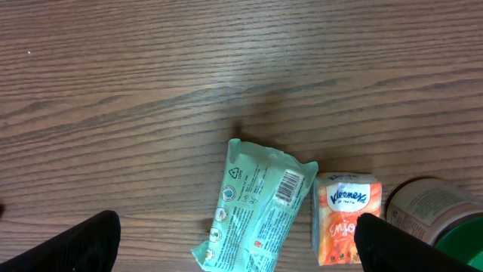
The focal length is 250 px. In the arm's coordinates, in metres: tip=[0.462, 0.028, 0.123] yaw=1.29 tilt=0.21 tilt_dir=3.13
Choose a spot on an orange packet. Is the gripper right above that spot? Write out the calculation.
Orange packet: pixel (348, 192)
Going straight down, the gripper lands at: (248, 146)
Offset right in the picture ≈ 0.081 m
Offset up in the picture ≈ -0.032 m
Picture right, in the arm's axes = (cos(yaw), sin(yaw)) = (cos(1.29), sin(1.29)) = (0.277, 0.961)
Picture up, in the arm's axes = (-sin(yaw), cos(yaw)) = (-0.961, 0.277)
Move = offset right × picture right + offset up × picture up = 0.081 × (0.277, 0.961) + (-0.032) × (-0.961, 0.277) = (0.053, 0.069) m
Target = tip + move = (0.462, 0.028) + (0.053, 0.069) = (0.515, 0.097) m
Length of the move = √(0.053² + 0.069²) = 0.087 m
Lined up (within 0.02 m)? 0.087 ≥ 0.02, so no
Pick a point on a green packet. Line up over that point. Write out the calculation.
Green packet: pixel (267, 180)
Going straight down, the gripper lands at: (248, 146)
Offset right in the picture ≈ 0.017 m
Offset up in the picture ≈ -0.026 m
Picture right, in the arm's axes = (cos(yaw), sin(yaw)) = (cos(1.29), sin(1.29)) = (0.277, 0.961)
Picture up, in the arm's axes = (-sin(yaw), cos(yaw)) = (-0.961, 0.277)
Move = offset right × picture right + offset up × picture up = 0.017 × (0.277, 0.961) + (-0.026) × (-0.961, 0.277) = (0.030, 0.009) m
Target = tip + move = (0.462, 0.028) + (0.030, 0.009) = (0.492, 0.037) m
Length of the move = √(0.030² + 0.009²) = 0.031 m
Lined up before the move (within 0.02 m)? 0.031 ≥ 0.02, so no
